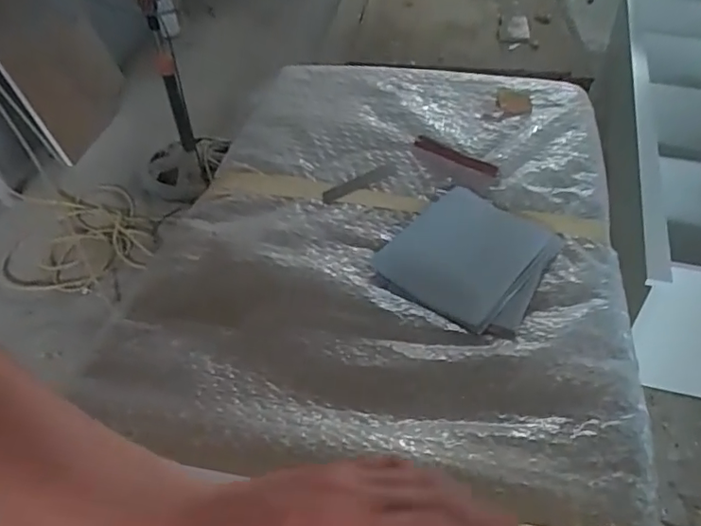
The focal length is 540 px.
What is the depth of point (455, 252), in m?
0.482
